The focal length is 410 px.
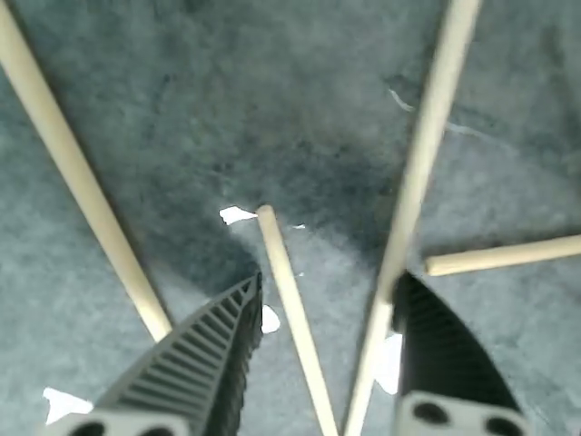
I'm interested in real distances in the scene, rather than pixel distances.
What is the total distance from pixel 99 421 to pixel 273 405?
8.8cm

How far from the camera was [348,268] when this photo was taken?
124mm

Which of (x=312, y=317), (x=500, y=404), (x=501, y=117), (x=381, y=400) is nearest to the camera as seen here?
(x=500, y=404)

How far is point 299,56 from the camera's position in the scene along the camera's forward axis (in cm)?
9.2

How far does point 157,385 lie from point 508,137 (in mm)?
105

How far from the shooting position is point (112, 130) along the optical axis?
9.3 cm

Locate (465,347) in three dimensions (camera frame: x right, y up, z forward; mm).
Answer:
(39, -29, 91)

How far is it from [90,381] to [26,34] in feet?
0.324

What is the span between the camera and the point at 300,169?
4.15 inches

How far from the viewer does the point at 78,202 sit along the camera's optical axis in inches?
3.88

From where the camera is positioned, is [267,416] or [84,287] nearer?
[84,287]

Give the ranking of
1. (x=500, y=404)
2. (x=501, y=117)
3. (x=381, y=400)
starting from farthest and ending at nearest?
(x=381, y=400)
(x=501, y=117)
(x=500, y=404)

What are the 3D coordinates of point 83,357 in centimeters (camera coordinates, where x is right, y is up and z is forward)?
(-6.1, -4.1, 12.2)

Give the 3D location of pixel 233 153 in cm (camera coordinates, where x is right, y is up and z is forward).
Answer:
(-1.3, 1.6, 10.0)

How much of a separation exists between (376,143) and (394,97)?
12 millimetres

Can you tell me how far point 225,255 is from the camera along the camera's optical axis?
4.51 inches

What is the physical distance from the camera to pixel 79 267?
0.108m

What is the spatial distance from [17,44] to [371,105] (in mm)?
77

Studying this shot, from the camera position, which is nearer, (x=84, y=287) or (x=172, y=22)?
(x=172, y=22)

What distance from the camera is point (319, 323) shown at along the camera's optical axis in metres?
0.133

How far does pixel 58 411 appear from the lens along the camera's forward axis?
13.0 centimetres

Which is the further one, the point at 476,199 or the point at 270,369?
the point at 270,369
